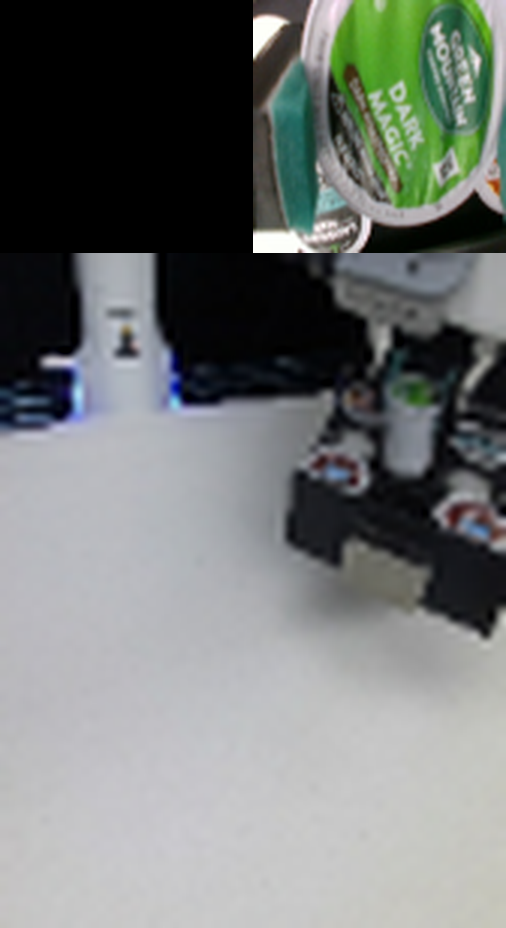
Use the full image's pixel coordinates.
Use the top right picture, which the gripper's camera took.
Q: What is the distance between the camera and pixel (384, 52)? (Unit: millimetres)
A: 88
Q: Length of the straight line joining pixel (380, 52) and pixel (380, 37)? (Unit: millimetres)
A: 6
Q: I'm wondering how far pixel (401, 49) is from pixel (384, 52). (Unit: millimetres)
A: 7
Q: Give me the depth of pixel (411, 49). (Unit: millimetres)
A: 88
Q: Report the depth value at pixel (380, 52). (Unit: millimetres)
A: 88
